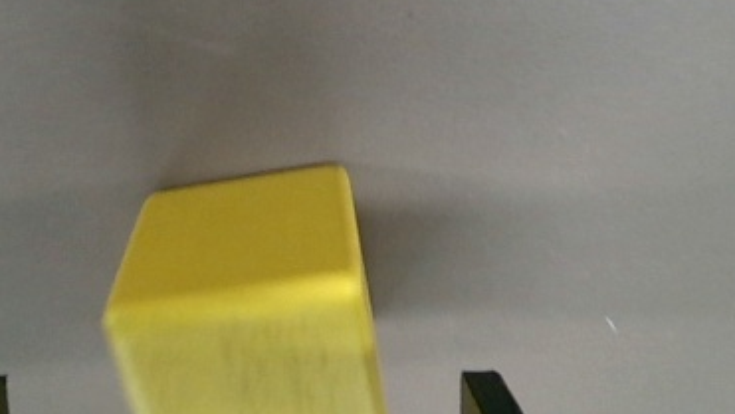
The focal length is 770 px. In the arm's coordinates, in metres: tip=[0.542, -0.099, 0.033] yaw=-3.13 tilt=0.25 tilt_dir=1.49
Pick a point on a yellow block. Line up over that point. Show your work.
Yellow block: pixel (254, 363)
Where the gripper would land: (235, 387)
Gap right in the image ~ 0.005 m
Gap up in the image ~ 0.019 m
Image right, in the arm's axes = (cos(yaw), sin(yaw)) = (cos(-3.13), sin(-3.13)) = (-1.000, -0.012)
Image up, in the arm's axes = (-sin(yaw), cos(yaw)) = (0.012, -1.000)
Move = gap right * image right + gap up * image up = 0.005 * (-1.000, -0.012) + 0.019 * (0.012, -1.000) = (-0.005, -0.019) m
Goal = tip + move = (0.542, -0.099) + (-0.005, -0.019) = (0.537, -0.118) m
Distance to move = sqrt((-0.005)**2 + (-0.019)**2) = 0.01965 m
Lined up to begin with (within 0.02 m)? 0.01965 < 0.02, so yes
